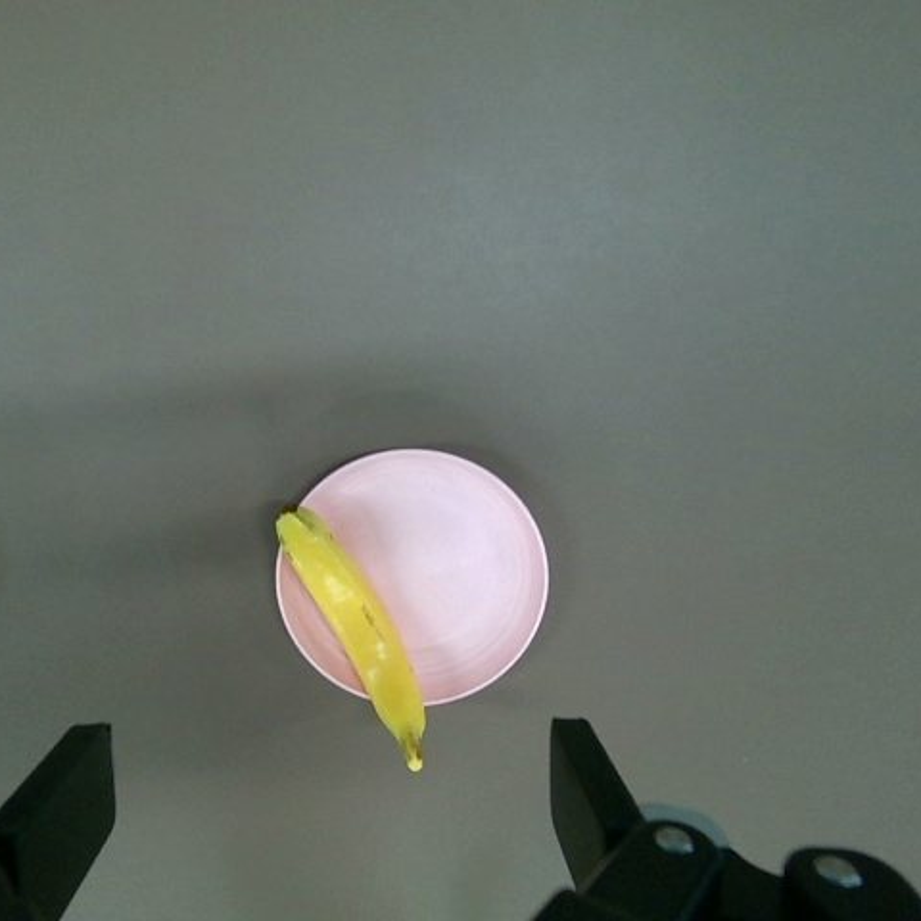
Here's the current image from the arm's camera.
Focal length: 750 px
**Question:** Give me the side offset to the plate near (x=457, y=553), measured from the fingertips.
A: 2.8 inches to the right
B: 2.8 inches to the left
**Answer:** A

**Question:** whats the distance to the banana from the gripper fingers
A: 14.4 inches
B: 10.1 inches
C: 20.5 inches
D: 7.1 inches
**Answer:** A

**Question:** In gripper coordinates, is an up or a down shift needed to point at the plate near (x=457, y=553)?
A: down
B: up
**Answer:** A

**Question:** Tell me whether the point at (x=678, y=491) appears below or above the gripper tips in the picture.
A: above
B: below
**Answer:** A

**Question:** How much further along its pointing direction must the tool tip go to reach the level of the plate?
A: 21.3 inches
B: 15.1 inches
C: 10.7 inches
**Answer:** B

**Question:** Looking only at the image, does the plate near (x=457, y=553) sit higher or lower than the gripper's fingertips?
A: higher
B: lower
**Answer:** A

